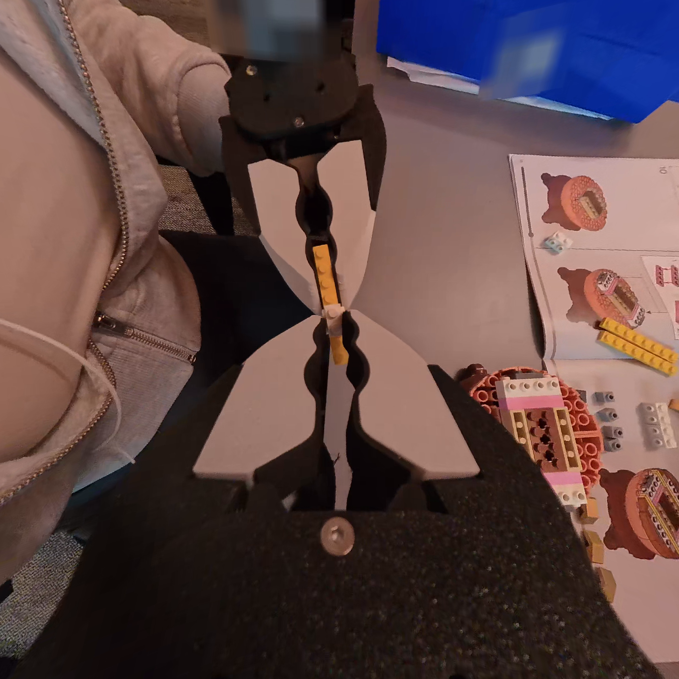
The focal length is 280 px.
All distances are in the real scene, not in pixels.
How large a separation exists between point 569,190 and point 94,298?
1.271 ft

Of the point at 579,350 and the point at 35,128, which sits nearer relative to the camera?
the point at 35,128

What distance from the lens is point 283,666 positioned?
0.037m

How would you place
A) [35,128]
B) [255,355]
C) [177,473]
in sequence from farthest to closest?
[35,128]
[255,355]
[177,473]

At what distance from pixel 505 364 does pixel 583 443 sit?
0.075 m

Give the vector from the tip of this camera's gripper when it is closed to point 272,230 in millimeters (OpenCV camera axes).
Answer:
(-35, -49, 11)

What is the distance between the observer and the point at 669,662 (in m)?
0.184

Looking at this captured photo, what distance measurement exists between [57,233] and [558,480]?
28.8 cm

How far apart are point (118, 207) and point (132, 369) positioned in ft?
0.359

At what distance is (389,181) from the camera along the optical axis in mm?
259

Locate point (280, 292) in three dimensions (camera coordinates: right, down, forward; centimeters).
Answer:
(-7.4, -5.9, 35.6)

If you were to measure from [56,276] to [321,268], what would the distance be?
0.136 metres

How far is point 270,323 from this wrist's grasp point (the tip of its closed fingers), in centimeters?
21.8

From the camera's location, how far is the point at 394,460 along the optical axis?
65 mm

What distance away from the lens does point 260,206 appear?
15.5 cm

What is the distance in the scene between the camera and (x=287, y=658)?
0.038 meters

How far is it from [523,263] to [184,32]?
174.6 centimetres

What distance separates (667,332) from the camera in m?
0.226

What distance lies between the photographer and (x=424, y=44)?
265 millimetres

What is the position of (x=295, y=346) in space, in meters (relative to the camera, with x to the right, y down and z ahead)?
(-0.016, 0.002, 0.103)

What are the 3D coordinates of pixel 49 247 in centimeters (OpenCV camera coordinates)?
(-14.6, -4.6, 14.3)

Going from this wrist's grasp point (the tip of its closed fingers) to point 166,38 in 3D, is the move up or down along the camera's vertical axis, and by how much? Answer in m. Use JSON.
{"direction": "up", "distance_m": 0.229}

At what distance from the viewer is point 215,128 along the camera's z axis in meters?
0.239

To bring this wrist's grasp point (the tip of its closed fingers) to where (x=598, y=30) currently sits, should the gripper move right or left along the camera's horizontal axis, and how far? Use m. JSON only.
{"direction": "right", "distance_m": 0.204}

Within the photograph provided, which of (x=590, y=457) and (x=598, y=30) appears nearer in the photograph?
(x=590, y=457)

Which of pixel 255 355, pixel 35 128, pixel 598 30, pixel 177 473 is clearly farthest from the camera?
pixel 598 30
